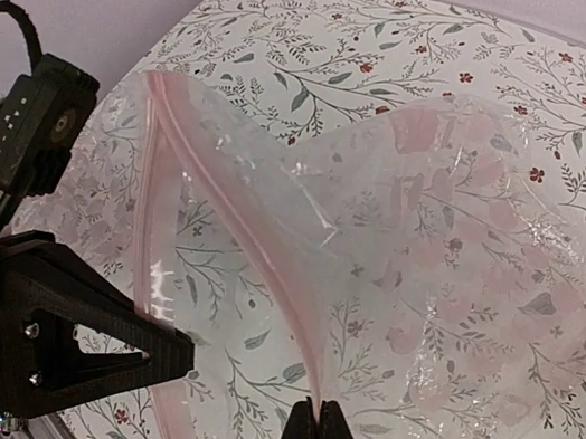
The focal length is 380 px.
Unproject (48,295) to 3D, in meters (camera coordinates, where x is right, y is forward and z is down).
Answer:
(-0.088, 0.116, 0.027)

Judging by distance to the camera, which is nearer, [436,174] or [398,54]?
[436,174]

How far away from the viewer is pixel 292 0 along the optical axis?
0.535m

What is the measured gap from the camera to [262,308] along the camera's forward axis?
326mm

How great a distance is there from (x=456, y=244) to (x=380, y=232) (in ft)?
0.221

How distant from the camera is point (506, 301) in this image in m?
0.269

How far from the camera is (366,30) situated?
45.5 cm

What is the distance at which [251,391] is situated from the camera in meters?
0.295

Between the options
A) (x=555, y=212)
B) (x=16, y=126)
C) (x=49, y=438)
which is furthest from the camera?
(x=49, y=438)

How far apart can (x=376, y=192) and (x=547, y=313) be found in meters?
0.187

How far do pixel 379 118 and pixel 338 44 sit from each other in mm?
146

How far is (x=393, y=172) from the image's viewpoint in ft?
1.145

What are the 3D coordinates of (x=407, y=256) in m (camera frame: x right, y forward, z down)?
(0.096, 0.310, 0.031)

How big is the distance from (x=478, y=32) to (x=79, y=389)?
52.2 centimetres

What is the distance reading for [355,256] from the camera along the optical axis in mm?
323

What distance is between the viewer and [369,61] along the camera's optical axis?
1.395 feet

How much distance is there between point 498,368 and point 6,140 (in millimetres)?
328

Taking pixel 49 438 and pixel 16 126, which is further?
pixel 49 438

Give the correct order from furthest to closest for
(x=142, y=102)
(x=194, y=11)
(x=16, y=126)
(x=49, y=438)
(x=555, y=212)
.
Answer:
(x=194, y=11) → (x=142, y=102) → (x=49, y=438) → (x=555, y=212) → (x=16, y=126)

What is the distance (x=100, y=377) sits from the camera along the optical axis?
0.128m

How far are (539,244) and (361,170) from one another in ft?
0.588

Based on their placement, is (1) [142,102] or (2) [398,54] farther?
(1) [142,102]

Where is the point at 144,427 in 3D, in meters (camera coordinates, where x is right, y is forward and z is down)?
(-0.140, 0.302, 0.193)
